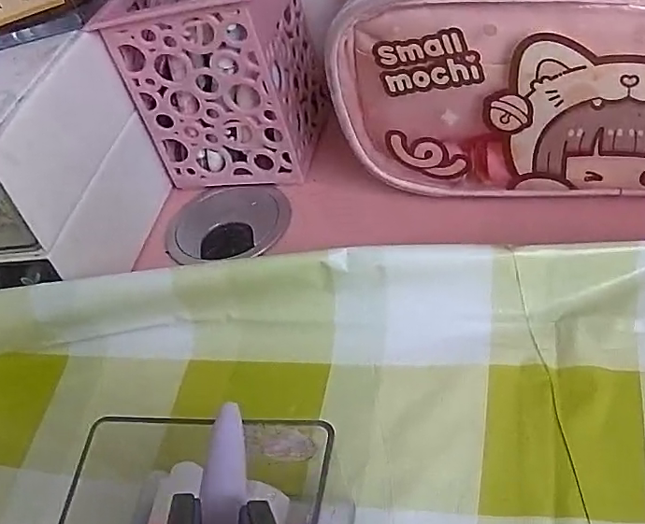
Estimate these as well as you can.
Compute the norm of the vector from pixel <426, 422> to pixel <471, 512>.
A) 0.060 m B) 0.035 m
B
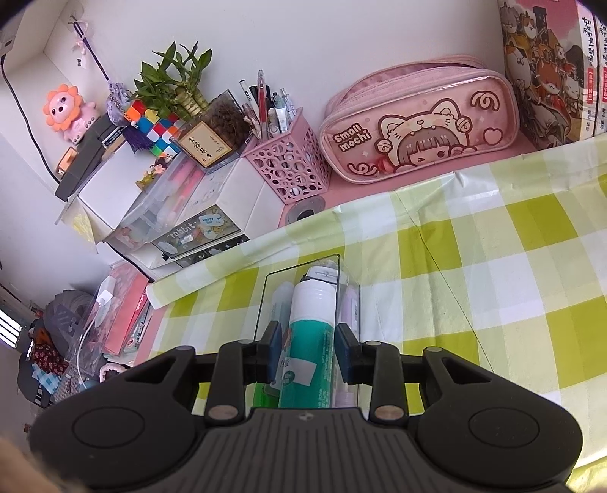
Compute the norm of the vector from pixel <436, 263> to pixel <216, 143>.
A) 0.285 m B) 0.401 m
A
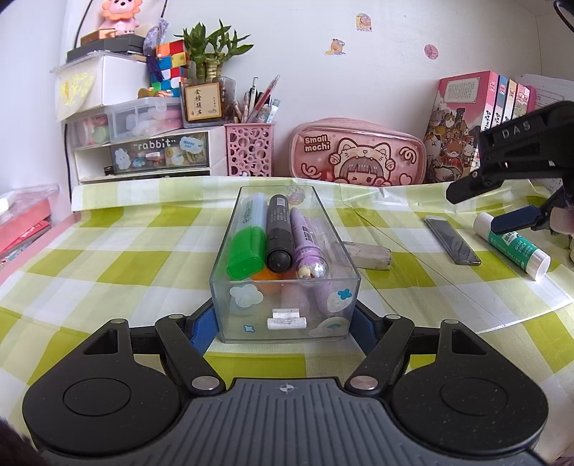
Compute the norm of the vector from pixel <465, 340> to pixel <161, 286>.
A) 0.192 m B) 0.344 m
A
